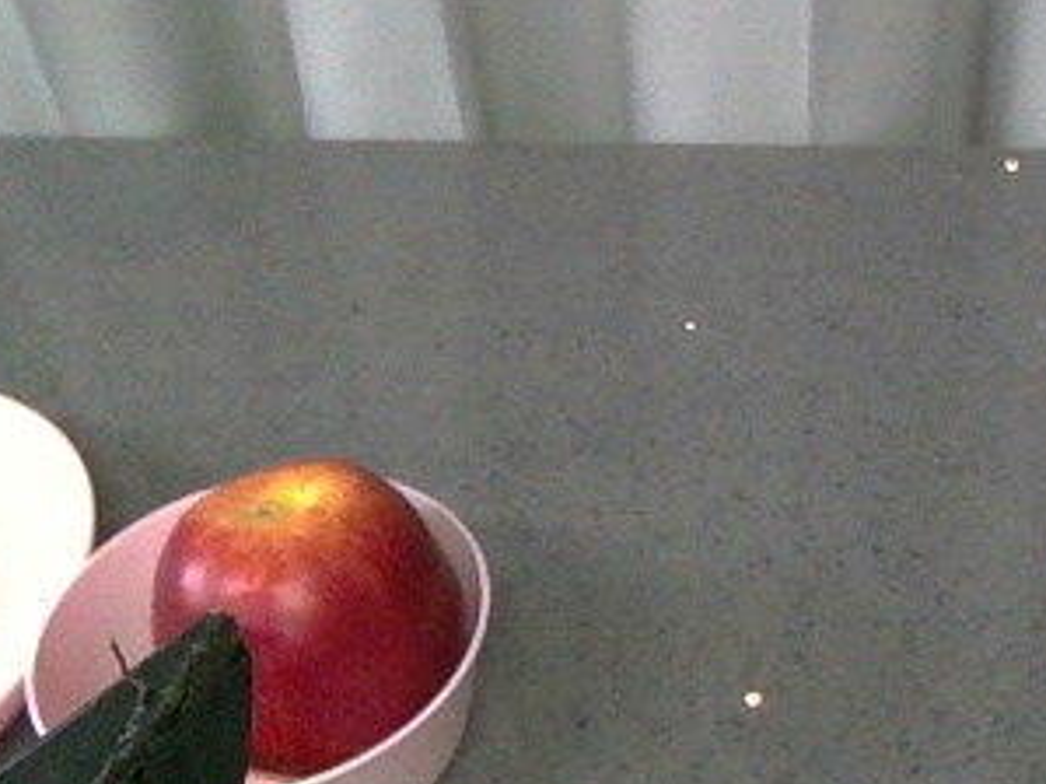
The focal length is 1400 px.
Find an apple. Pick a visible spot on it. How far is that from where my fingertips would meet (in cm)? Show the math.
Where the fingertips would meet: pixel (820, 655), depth ≈ 10.0 cm
Apple: pixel (334, 579), depth ≈ 34.2 cm
Forward = object depth − fingertip depth = 34.2 − 10.0 = 24.2 cm
Right of the fingertips ≈ -10.0 cm
Down from the fingertips ≈ 3.6 cm
Straight-line distance = √(forward² + right² + down²) = √(24.2² + (-10.0)² + 3.6²) = 26.4 cm
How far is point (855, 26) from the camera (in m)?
0.67
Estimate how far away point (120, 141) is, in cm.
72.6
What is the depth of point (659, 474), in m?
0.49
